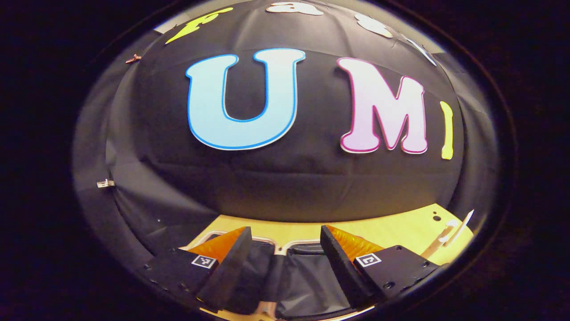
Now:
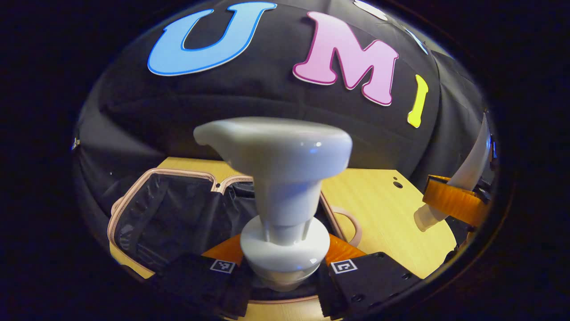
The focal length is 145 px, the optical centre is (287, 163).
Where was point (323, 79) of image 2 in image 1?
[368, 147]
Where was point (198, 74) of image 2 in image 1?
[252, 151]
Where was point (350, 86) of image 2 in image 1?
[391, 146]
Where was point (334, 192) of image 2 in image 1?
[381, 243]
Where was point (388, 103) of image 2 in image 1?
[424, 149]
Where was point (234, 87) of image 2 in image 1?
[288, 163]
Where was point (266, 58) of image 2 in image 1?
[315, 132]
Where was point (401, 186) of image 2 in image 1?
[439, 219]
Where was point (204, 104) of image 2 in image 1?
[260, 178]
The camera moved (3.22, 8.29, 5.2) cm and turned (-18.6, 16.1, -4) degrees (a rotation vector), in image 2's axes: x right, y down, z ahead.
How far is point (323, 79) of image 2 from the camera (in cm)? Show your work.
In image 1: (368, 147)
Lens distortion: too large to triangulate
Depth by eye ≈ 28.8 cm
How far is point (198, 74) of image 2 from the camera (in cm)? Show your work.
In image 1: (252, 151)
Lens distortion: too large to triangulate
Depth by eye ≈ 21.3 cm
